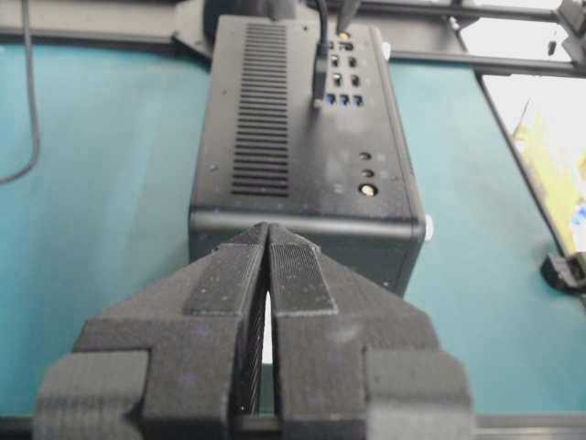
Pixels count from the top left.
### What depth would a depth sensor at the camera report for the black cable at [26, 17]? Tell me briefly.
That's 0.722 meters.

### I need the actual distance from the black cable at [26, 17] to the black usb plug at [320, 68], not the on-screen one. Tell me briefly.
Close to 0.541 meters.

